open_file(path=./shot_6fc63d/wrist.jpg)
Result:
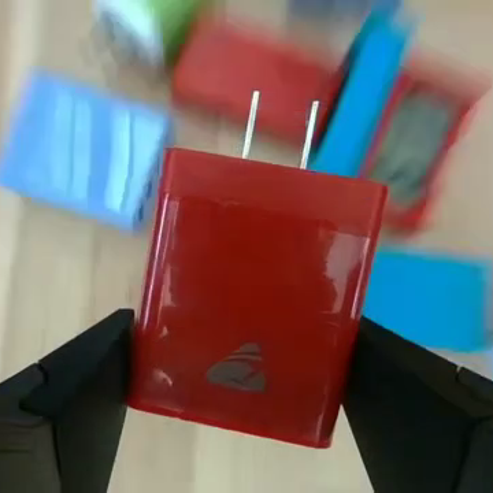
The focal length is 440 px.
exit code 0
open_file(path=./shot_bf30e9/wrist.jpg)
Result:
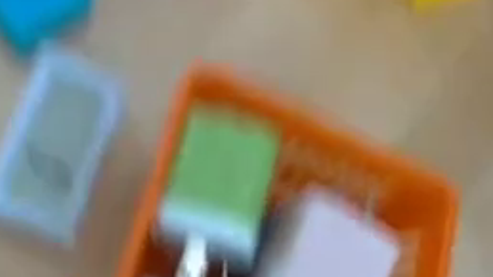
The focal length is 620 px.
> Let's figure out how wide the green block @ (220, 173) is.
around 3.1 centimeters
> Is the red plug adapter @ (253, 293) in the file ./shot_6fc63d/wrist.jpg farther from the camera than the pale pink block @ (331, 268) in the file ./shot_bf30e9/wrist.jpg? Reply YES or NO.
NO
